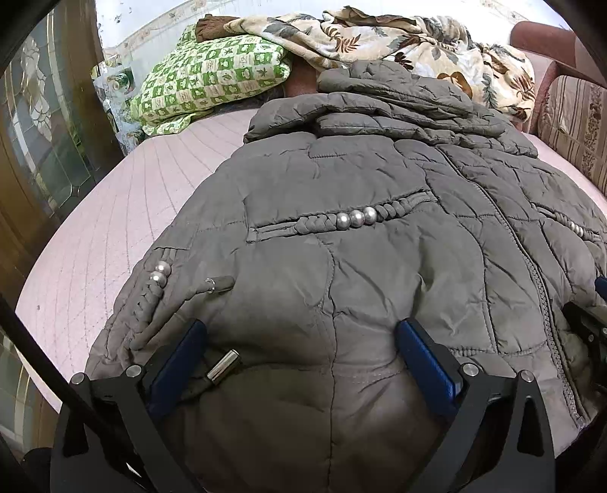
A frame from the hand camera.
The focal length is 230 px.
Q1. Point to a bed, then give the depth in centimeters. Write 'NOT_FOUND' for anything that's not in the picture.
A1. x=114, y=228, 24 cm

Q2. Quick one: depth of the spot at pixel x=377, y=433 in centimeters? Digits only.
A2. 6

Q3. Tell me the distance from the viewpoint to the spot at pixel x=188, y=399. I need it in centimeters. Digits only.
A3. 8

